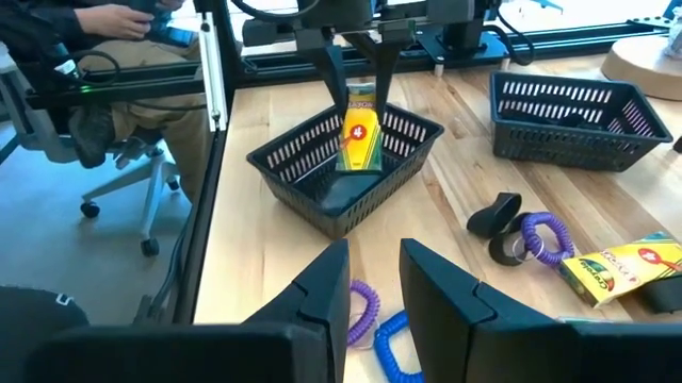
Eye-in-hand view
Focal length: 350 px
### Does the left side of the frame lie nearer to the yellow Crayola packet @ [604, 272] than the right side does?
no

### Looking at a transparency of this image from its reverse side, is the yellow Crayola packet @ [604, 272] to the left or right?
left

